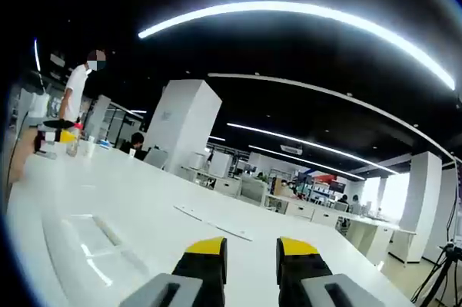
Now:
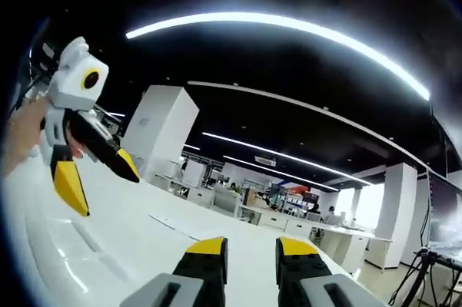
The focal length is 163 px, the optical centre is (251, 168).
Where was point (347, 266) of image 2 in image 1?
[371, 258]
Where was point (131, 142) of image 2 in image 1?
[155, 136]
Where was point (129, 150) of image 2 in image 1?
[153, 144]
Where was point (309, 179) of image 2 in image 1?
[335, 168]
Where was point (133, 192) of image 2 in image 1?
[156, 184]
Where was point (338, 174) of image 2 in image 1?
[364, 162]
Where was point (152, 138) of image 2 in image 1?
[176, 131]
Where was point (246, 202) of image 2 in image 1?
[273, 191]
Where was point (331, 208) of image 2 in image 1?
[355, 197]
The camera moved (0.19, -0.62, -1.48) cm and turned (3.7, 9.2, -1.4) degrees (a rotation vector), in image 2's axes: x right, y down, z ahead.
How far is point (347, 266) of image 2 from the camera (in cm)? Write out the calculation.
Match in image 1: (371, 258)
Lens distortion: too large to triangulate
Depth by eye ≈ 212.5 cm
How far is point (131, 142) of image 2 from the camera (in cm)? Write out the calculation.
Match in image 1: (155, 136)
Lens distortion: too large to triangulate
Depth by eye ≈ 275.8 cm
